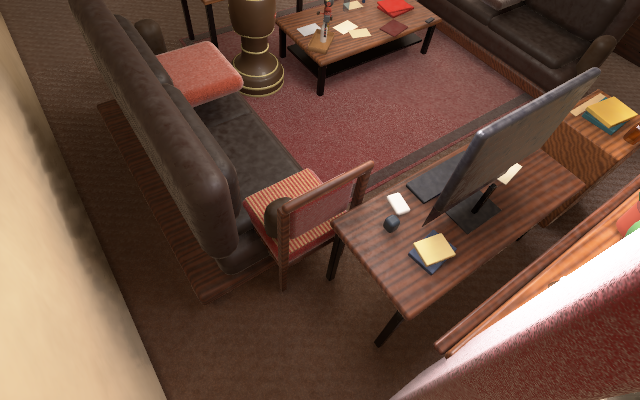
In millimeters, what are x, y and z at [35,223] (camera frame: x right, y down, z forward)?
(-1125, 93, 1499)

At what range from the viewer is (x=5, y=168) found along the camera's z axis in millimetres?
1489

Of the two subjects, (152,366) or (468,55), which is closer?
(152,366)

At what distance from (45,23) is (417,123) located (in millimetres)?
4110

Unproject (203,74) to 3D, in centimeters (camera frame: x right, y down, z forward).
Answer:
(-78.8, -84.9, 256.4)

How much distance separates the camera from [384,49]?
405.0 cm

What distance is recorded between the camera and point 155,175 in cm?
285.3

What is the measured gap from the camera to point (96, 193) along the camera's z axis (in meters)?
2.933

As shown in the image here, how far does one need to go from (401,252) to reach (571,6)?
340.2 centimetres

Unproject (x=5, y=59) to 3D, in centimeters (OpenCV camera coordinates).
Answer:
(-235.3, -105.1, 283.5)

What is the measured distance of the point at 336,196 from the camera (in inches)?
78.55

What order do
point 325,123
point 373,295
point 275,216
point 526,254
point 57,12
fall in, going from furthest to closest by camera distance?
point 57,12, point 325,123, point 526,254, point 373,295, point 275,216

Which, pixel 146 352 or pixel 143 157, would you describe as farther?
pixel 143 157

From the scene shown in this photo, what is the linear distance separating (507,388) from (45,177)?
236.6 centimetres

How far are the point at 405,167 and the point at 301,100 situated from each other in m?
1.219

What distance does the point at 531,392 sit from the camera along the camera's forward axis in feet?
2.608

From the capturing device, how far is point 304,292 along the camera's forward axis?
8.566ft

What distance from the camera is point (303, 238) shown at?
88.38 inches

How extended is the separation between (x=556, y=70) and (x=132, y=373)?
4216 mm

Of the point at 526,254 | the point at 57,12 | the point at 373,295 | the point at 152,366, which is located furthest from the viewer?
the point at 57,12

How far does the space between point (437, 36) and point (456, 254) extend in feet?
11.264

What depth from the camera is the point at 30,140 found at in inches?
87.12
